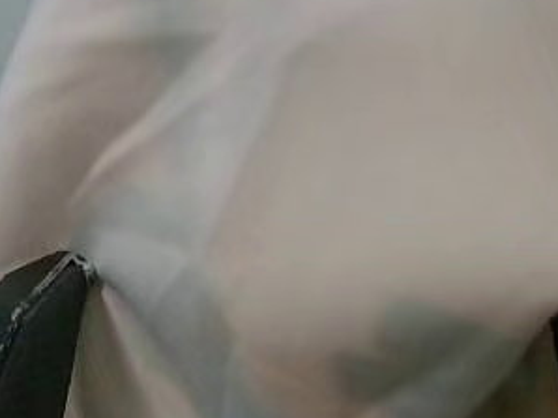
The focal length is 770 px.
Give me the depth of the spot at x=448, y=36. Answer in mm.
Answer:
It's 70mm away.
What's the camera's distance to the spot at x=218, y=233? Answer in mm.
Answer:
I'd estimate 91mm.
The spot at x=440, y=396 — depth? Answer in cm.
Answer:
That's 8cm.
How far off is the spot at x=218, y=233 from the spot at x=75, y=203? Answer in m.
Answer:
The distance is about 0.03m.
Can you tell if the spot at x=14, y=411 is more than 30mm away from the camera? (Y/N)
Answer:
Y.
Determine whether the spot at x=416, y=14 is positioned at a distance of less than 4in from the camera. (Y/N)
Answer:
Y.
